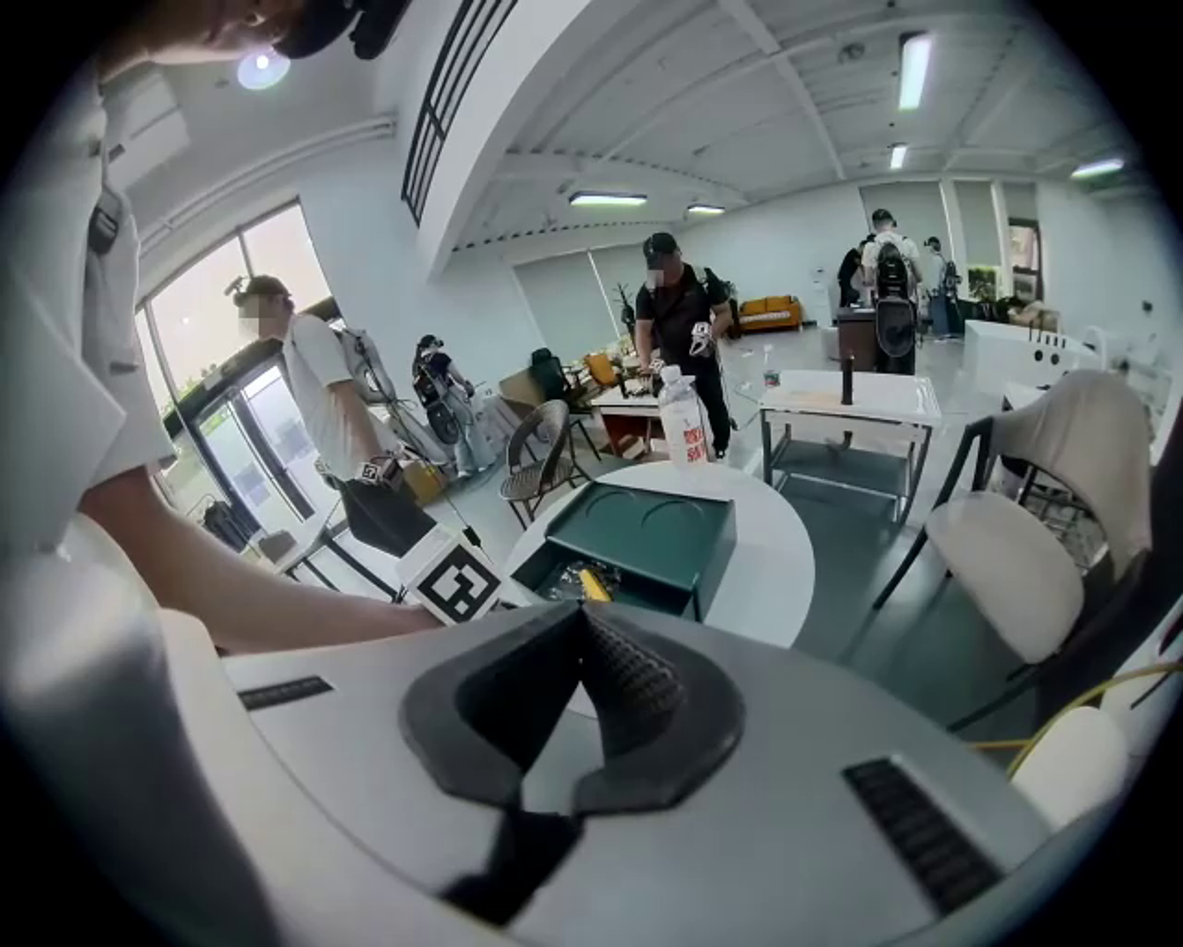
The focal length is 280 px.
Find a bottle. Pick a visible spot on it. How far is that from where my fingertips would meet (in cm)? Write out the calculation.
Where the fingertips would meet: at (569, 596), depth ≈ 10.7 cm
Bottle: at (690, 424), depth ≈ 42.3 cm
Forward = object depth - fingertip depth = 42.3 - 10.7 = 31.6 cm
Right of the fingertips ≈ 17.0 cm
Down from the fingertips ≈ -11.8 cm
Distance = √(forward² + right² + down²) = √(31.6² + 17.0² + (-11.8)²) = 37.8 cm
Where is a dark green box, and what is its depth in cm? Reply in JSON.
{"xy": [649, 542], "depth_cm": 34.2}
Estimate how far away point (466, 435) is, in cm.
285.7
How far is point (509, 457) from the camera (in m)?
1.636
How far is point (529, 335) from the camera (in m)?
3.925
